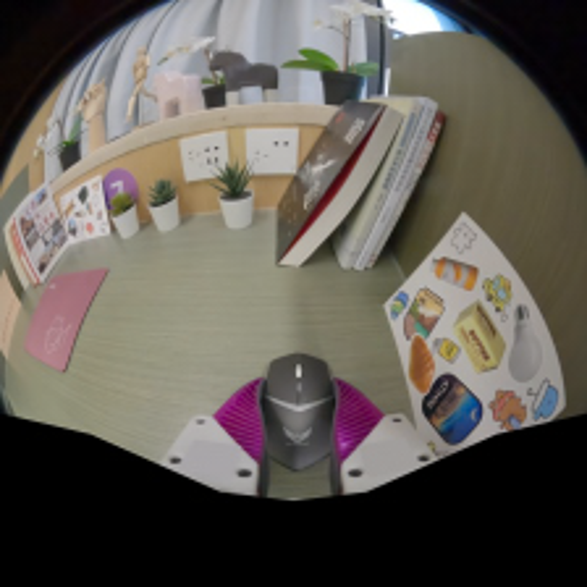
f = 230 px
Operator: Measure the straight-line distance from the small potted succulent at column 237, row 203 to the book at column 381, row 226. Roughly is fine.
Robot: roughly 22 cm
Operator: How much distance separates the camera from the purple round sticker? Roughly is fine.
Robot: roughly 33 cm
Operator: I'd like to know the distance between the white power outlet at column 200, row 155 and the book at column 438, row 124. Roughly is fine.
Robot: roughly 37 cm
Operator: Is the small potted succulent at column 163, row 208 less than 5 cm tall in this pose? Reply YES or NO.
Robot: NO
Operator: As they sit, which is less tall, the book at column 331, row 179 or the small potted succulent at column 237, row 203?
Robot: the small potted succulent
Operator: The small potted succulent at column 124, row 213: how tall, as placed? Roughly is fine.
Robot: roughly 9 cm
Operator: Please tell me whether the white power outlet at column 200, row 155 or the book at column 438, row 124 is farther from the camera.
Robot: the white power outlet
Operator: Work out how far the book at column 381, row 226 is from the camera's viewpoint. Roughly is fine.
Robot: roughly 26 cm
